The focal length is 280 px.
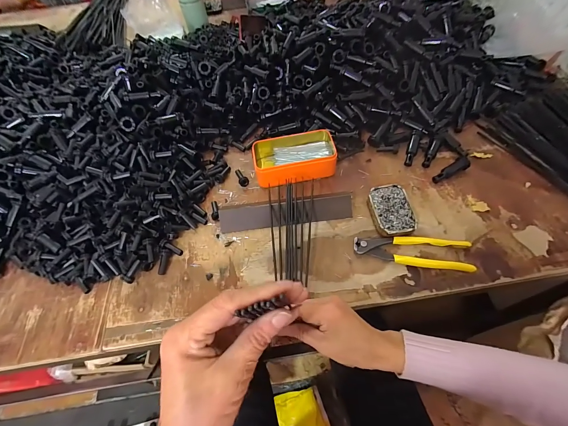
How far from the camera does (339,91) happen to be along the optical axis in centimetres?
56.1

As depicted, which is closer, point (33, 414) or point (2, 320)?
point (2, 320)

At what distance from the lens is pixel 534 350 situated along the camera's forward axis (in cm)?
48.6

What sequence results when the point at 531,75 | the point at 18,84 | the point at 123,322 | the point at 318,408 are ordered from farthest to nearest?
the point at 318,408
the point at 18,84
the point at 531,75
the point at 123,322

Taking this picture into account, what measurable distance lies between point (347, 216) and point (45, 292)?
1.604 ft

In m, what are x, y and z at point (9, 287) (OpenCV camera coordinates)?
(-0.432, 0.118, 0.445)

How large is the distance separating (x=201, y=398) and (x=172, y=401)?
2.1cm

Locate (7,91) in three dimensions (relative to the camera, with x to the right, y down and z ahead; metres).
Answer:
(-0.628, -0.275, 0.640)

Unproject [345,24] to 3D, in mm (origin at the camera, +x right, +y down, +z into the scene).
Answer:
(127, -392, 587)

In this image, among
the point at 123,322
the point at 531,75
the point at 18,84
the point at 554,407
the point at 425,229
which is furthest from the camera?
the point at 18,84

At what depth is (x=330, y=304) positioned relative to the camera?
12.85 inches

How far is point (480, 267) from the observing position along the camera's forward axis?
1.325 ft

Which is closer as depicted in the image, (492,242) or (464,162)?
(492,242)

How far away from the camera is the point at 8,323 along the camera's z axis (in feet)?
1.354

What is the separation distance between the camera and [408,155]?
0.507 m

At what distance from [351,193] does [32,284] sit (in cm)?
53.5

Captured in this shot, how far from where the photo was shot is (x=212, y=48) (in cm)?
63.8

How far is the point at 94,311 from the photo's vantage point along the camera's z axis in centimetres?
41.7

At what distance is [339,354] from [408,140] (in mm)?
391

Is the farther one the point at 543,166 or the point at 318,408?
the point at 318,408

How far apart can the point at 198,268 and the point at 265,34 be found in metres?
0.495

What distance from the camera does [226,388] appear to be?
185mm

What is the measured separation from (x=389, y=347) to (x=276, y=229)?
220mm
